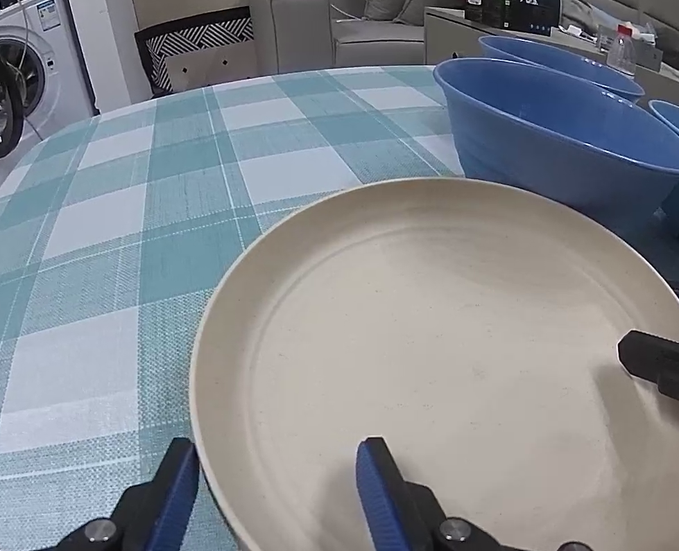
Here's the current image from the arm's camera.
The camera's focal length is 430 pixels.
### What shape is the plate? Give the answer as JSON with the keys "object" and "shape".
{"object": "plate", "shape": "round"}

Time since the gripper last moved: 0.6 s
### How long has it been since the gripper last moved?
It has been 0.6 s since the gripper last moved.

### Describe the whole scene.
A table with a checked cloth has a large plate on it, with several bowls behind the plate on the right. Dark gripper fingers reach in at the bottom of the view. In the background there is a washing machine on the left and a grey sofa further back.

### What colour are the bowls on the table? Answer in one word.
Blue

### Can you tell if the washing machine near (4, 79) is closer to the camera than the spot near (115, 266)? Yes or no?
No.

